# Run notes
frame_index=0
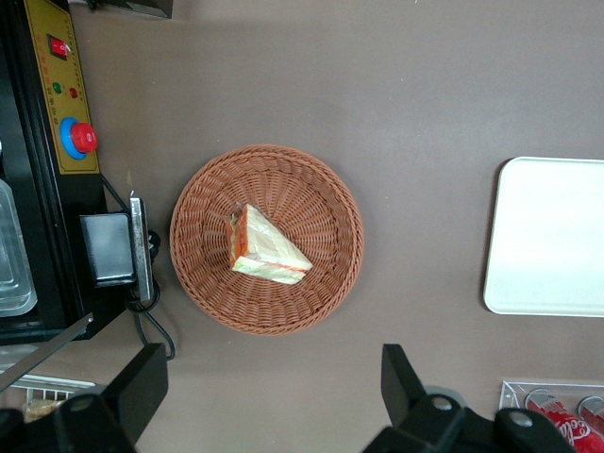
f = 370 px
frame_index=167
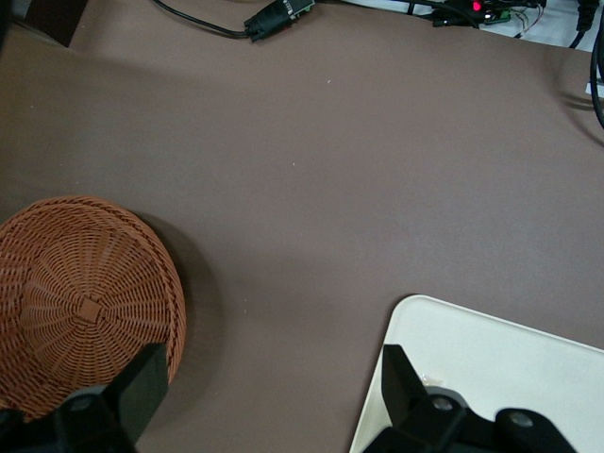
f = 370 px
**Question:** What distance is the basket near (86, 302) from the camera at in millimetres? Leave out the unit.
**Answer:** 473

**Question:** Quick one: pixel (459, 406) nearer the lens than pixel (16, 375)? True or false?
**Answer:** True.

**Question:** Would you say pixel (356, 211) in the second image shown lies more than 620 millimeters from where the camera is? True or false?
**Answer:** False.

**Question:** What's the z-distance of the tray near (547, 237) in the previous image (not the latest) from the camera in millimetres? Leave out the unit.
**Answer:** 609

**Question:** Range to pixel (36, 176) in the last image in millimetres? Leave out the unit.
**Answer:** 507

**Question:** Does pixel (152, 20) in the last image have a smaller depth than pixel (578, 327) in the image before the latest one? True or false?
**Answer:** True.

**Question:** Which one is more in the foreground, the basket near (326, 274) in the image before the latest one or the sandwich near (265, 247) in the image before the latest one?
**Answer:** sandwich

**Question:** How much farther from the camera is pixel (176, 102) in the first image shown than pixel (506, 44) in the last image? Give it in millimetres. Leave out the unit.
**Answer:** 127

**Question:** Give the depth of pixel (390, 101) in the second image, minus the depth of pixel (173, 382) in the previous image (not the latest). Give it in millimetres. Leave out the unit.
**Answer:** -198

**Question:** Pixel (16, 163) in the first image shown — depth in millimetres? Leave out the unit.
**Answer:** 451

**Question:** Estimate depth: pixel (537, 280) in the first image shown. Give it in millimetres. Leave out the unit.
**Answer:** 621

